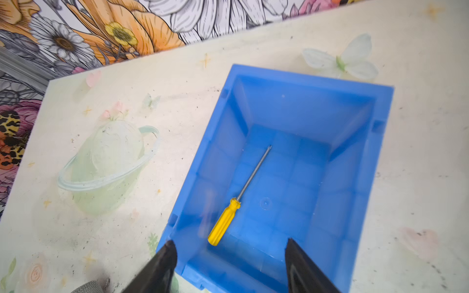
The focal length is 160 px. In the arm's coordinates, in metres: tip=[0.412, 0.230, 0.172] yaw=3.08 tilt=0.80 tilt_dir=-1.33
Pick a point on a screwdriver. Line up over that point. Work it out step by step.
Screwdriver: pixel (227, 217)
Going straight down, the gripper lands at: (260, 220)
Gap right in the picture ≈ -0.046 m
Gap up in the picture ≈ 0.004 m
Picture right, in the arm's axes = (cos(yaw), sin(yaw)) = (cos(3.08), sin(3.08)) = (-0.998, 0.062)
Picture up, in the arm's axes = (-sin(yaw), cos(yaw)) = (-0.062, -0.998)
Move = gap right × picture right + gap up × picture up = -0.046 × (-0.998, 0.062) + 0.004 × (-0.062, -0.998) = (0.046, -0.007) m
New position = tip + move = (0.412, 0.230) + (0.046, -0.007) = (0.458, 0.223) m
Length of the move = √(0.046² + (-0.007)²) = 0.047 m
Lined up before moving (within 0.02 m)? 0.047 ≥ 0.02, so no
